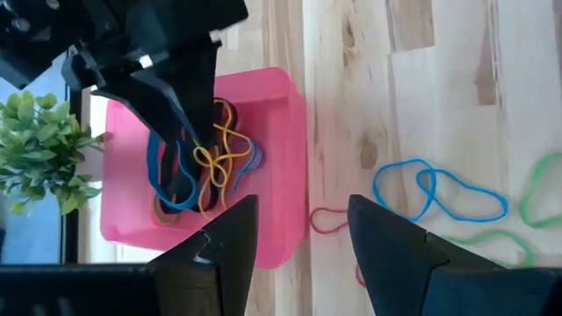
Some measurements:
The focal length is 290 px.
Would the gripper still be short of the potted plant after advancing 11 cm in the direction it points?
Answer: Yes.
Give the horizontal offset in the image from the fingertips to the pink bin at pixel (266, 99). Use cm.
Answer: 3.1 cm left.
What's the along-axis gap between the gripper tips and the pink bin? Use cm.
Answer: Approximately 24.4 cm.
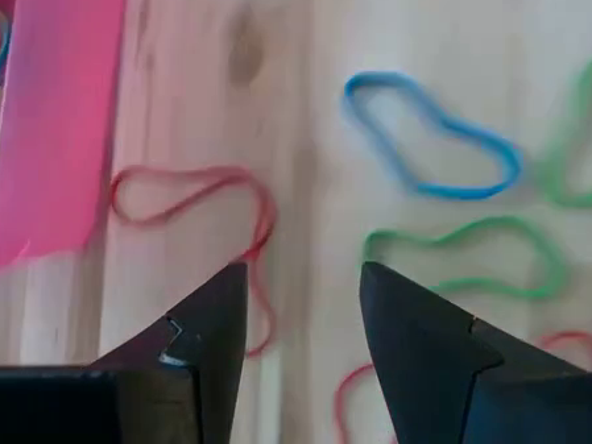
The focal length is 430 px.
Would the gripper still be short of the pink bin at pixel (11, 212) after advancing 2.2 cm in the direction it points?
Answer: Yes.
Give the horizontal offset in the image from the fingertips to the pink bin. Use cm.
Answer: 10.5 cm left.
